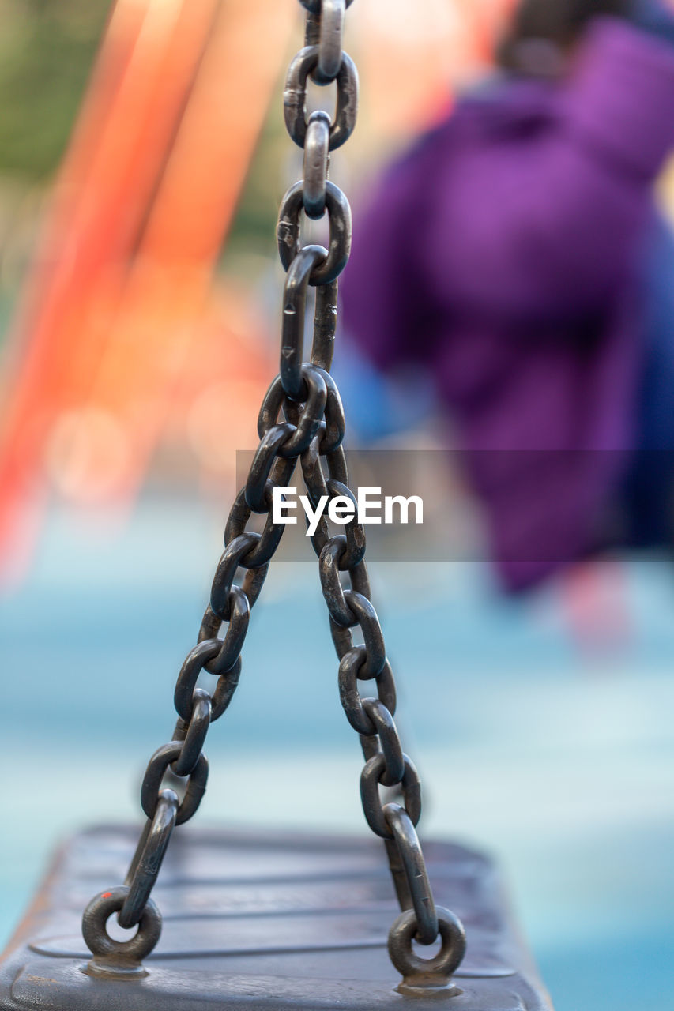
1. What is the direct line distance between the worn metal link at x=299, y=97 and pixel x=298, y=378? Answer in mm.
around 103mm
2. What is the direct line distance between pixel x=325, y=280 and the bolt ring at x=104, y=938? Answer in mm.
around 262mm
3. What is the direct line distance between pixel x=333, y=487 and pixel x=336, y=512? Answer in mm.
around 10mm
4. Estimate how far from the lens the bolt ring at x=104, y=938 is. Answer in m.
around 0.662m
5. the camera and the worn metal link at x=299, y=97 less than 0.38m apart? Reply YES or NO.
NO
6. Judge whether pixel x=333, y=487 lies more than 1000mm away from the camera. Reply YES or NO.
NO
